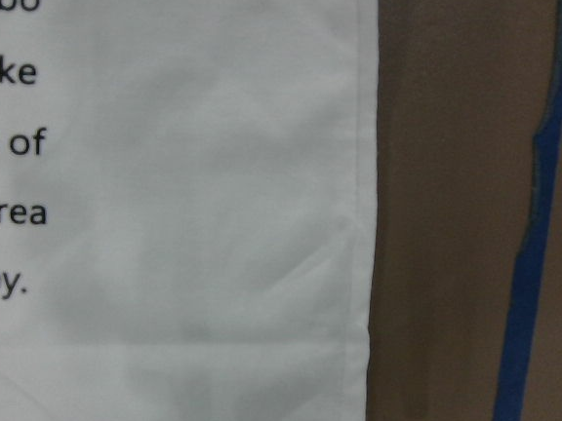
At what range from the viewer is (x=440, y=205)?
0.152m

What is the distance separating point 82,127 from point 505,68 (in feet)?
0.456

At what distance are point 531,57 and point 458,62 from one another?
0.025 m

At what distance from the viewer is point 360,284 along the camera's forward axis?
0.152m

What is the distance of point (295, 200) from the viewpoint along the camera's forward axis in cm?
14.8

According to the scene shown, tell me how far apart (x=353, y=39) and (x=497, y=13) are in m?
0.049

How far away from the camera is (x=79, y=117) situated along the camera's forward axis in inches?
5.64

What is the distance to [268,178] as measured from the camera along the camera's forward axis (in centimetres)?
14.7

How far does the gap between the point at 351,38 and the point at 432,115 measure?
0.121 feet

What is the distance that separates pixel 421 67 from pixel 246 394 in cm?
12.3

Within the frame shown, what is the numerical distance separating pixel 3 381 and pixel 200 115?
0.360ft

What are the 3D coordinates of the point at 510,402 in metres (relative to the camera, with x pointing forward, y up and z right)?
(0.159, -0.068, 0.081)

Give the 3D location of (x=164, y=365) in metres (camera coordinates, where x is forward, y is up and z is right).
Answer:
(0.151, -0.052, -0.039)

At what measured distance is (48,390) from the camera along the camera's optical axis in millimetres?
151

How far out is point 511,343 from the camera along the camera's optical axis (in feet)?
0.516

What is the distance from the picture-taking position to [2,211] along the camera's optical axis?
0.145m

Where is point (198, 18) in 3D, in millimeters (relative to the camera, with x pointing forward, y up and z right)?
(142, 61, -26)

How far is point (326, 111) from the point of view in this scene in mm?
145
